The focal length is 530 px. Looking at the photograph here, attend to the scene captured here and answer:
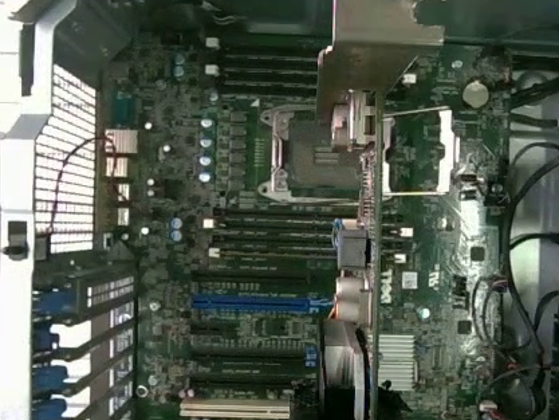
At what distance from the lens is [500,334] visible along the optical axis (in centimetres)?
39.8

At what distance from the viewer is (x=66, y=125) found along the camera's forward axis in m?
0.34

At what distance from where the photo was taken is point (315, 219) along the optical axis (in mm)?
407

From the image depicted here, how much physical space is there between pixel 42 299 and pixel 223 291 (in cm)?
14.7

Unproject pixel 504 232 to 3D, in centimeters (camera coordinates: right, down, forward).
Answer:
(17.4, 1.8, 39.6)

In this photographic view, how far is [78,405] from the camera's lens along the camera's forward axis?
0.31 metres

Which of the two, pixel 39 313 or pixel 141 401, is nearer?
pixel 39 313

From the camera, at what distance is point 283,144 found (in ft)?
1.35

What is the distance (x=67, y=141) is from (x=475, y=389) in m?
0.34

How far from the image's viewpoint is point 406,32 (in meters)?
0.11

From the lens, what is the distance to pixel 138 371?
0.41m

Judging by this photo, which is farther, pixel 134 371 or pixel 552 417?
pixel 134 371

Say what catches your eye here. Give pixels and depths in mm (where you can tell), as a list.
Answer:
- motherboard (256, 185): 412 mm
- gpu (358, 305)

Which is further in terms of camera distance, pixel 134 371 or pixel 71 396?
pixel 134 371

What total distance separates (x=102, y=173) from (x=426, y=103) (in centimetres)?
24.8

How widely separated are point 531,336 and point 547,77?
0.686 feet

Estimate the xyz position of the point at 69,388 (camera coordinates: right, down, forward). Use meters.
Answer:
(-0.120, 0.103, 0.305)

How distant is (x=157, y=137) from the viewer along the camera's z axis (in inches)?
16.44
